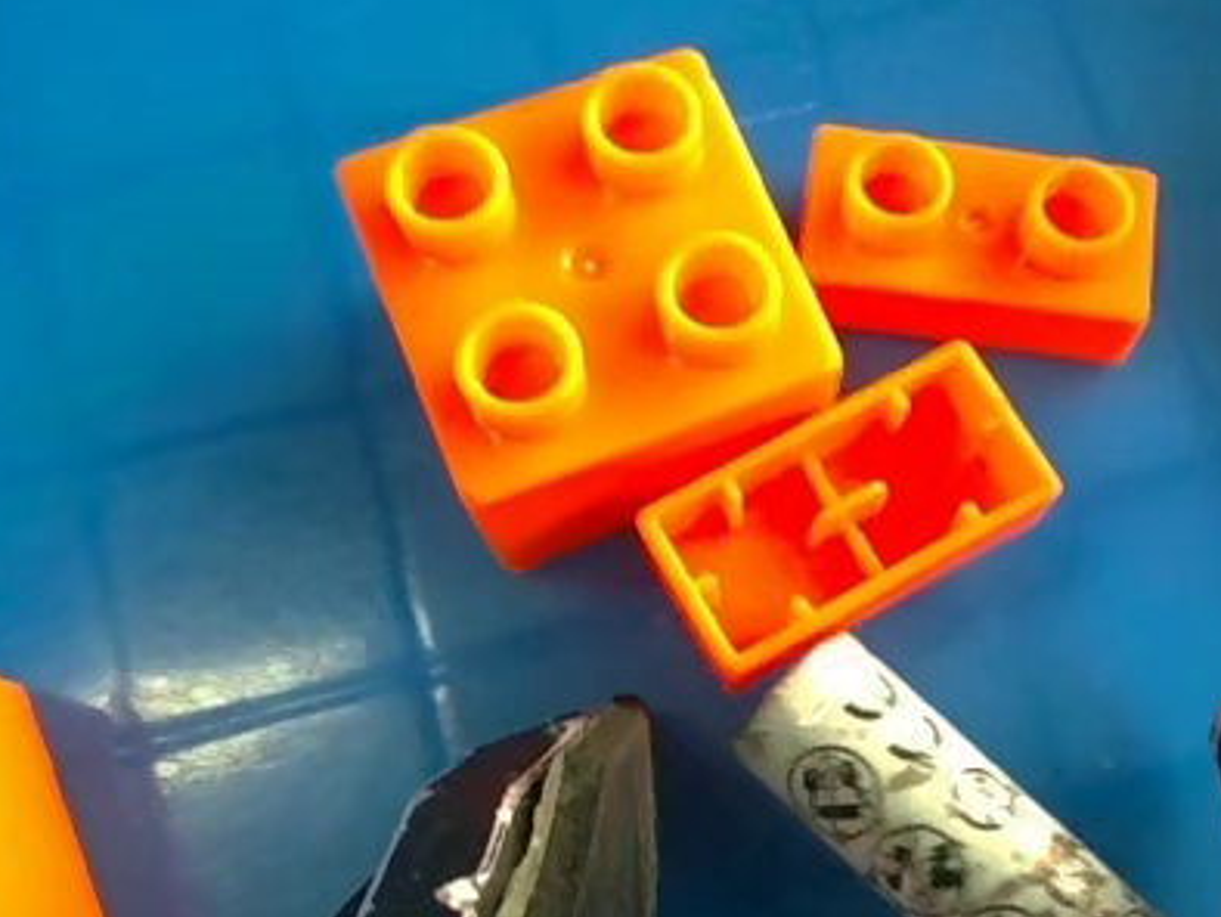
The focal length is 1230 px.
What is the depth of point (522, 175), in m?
0.097
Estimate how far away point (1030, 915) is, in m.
0.091
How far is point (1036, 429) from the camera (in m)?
0.113
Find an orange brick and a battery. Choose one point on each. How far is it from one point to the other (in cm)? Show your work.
Orange brick: pixel (602, 308), depth ≈ 9.5 cm
Battery: pixel (925, 819), depth ≈ 9.2 cm
Offset across the image ≈ 4.6 cm
Depth offset = 9.5 - 9.2 = 0.3 cm
Distance = √(offset across the image² + depth offset²) = √(4.6² + 0.3²) = 4.6 cm
